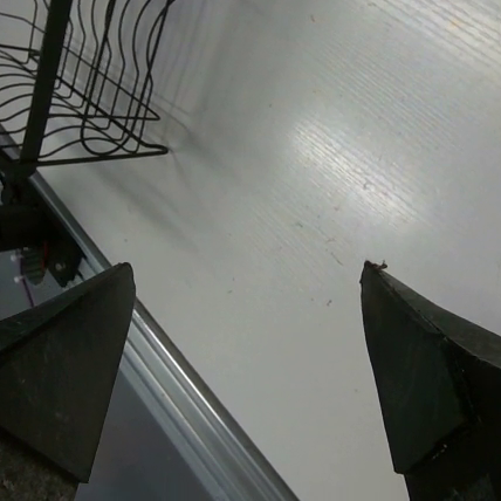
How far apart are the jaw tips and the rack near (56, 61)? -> approx. 24.8cm
